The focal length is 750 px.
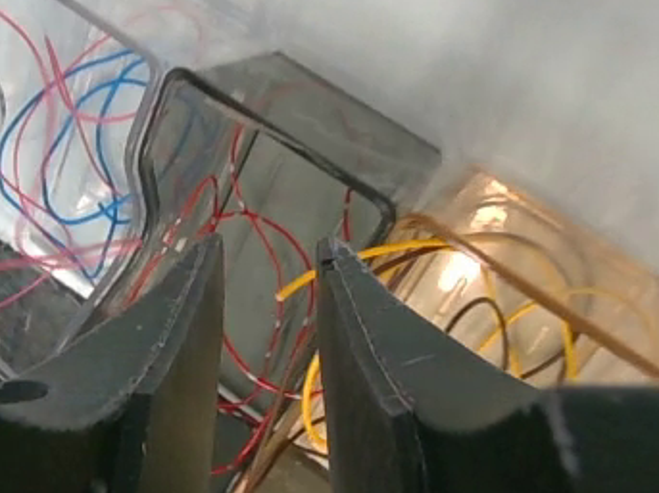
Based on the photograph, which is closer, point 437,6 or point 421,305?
point 437,6

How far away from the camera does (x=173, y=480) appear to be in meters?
0.081

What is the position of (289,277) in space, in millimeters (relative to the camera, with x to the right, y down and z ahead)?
(-17, 12, 304)

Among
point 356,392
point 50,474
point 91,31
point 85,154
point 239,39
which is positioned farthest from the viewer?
point 85,154

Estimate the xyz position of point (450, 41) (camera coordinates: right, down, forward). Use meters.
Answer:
(0.040, -0.068, 0.245)

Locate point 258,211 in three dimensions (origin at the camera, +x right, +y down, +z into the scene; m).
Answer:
(-0.029, -0.014, 0.298)

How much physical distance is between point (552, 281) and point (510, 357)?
68 mm

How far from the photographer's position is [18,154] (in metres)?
0.344

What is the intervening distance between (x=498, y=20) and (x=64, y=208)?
21.3 centimetres

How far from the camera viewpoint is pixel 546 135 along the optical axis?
24.4 centimetres

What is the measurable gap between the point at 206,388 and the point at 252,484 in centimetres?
18.2

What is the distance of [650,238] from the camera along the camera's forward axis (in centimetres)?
24.4

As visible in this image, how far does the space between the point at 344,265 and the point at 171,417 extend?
0.053m

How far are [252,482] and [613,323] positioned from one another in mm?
139

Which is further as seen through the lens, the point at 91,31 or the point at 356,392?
the point at 91,31

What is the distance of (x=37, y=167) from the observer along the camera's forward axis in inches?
13.45

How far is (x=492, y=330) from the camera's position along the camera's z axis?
0.890 feet

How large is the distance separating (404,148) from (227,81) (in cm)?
6.2

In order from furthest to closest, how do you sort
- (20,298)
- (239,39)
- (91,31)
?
(20,298)
(91,31)
(239,39)

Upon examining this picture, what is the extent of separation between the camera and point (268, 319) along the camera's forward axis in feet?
1.035

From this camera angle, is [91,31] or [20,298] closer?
[91,31]

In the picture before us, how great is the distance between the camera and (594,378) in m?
0.267

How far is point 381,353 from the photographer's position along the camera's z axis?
9.0 centimetres
